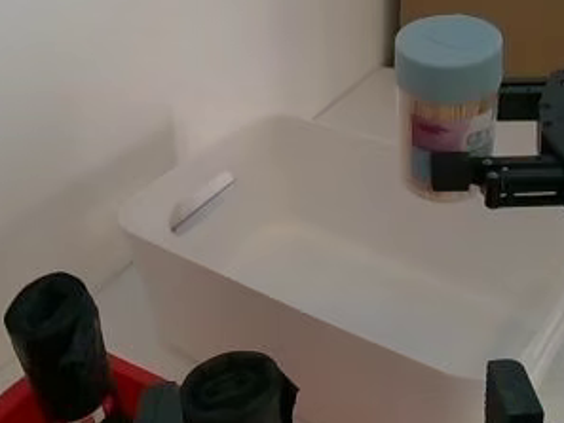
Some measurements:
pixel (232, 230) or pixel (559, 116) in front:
pixel (559, 116)
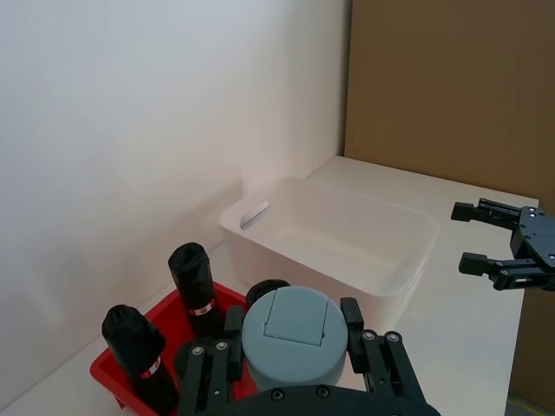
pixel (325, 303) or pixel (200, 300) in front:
pixel (325, 303)
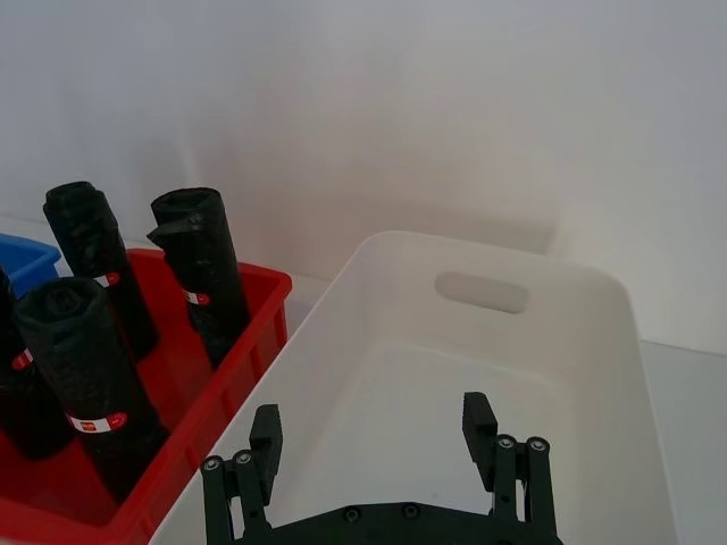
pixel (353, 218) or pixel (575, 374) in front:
pixel (575, 374)
